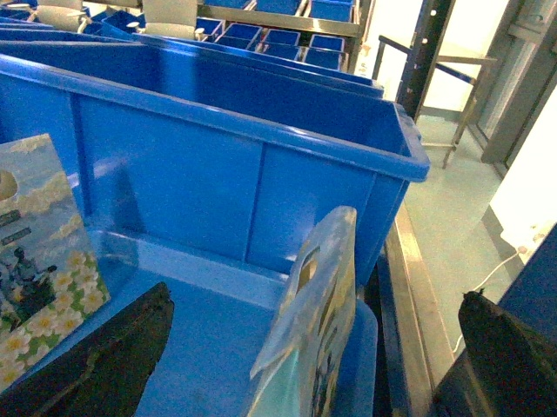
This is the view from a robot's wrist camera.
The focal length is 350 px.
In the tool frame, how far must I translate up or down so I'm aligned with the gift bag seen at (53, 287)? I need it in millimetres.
113 down
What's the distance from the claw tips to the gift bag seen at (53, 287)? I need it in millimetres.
256
